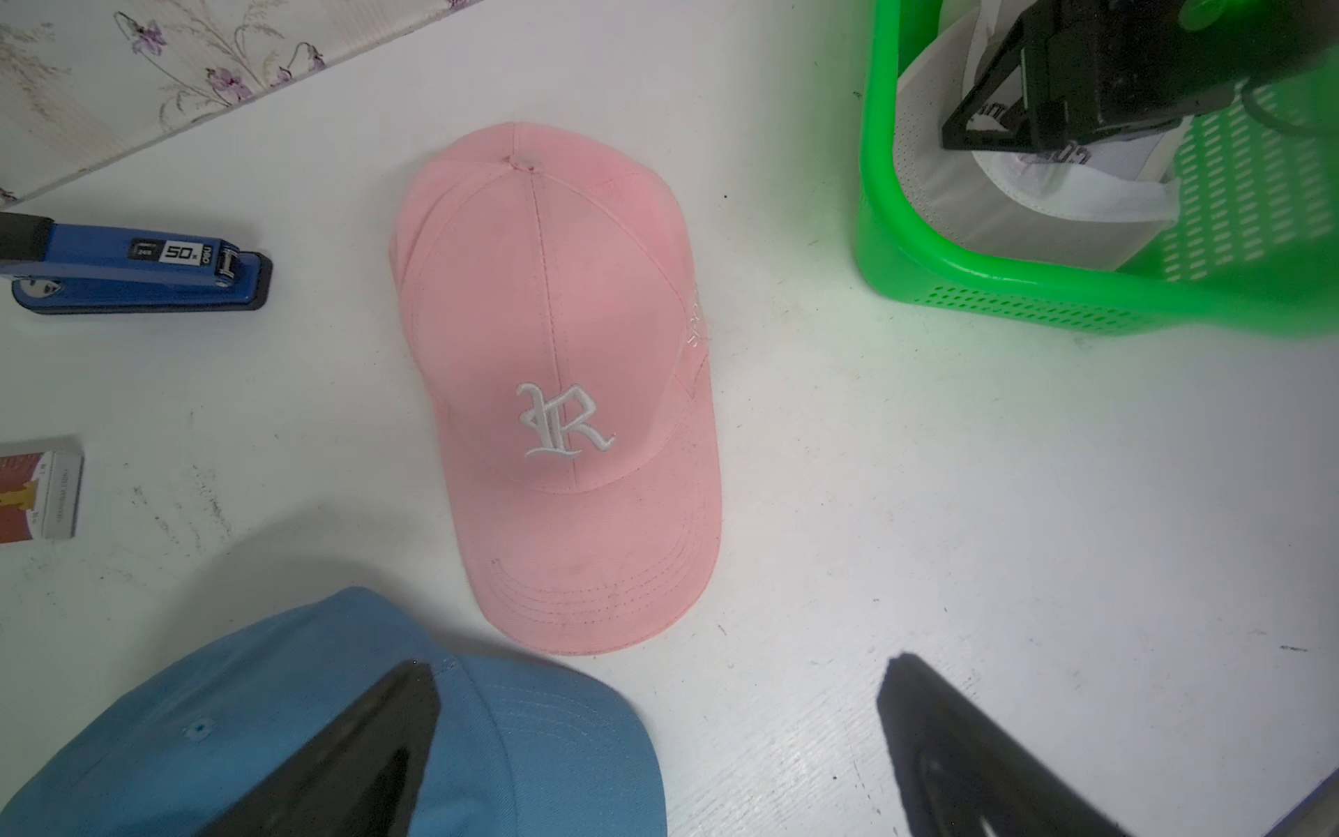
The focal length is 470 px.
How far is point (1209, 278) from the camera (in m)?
0.261
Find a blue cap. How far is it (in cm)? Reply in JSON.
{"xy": [541, 757], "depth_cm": 23.0}
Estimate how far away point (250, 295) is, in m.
0.305
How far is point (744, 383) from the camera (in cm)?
30.8
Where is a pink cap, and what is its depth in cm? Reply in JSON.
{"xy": [541, 257], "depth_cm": 20.1}
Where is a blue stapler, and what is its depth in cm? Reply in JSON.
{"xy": [160, 277], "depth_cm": 27.9}
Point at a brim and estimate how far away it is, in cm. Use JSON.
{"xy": [588, 568], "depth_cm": 24.4}
